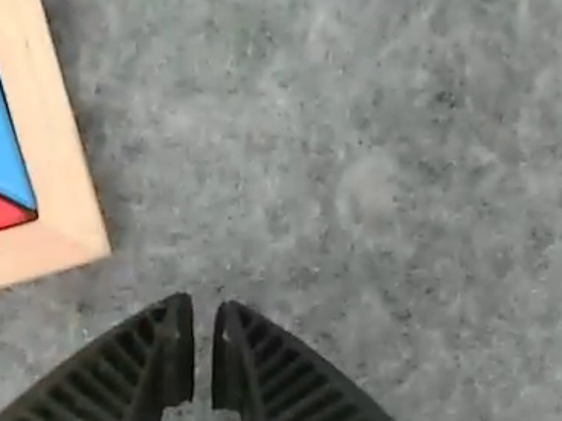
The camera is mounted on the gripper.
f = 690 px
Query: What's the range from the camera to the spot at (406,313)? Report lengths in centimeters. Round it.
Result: 15 centimeters
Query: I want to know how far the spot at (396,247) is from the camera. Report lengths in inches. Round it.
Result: 6 inches
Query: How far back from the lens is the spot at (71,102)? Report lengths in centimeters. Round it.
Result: 14 centimeters
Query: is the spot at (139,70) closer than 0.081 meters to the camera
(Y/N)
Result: N
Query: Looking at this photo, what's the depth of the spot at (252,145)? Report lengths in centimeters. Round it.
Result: 15 centimeters
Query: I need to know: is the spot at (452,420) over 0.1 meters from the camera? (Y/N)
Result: Y
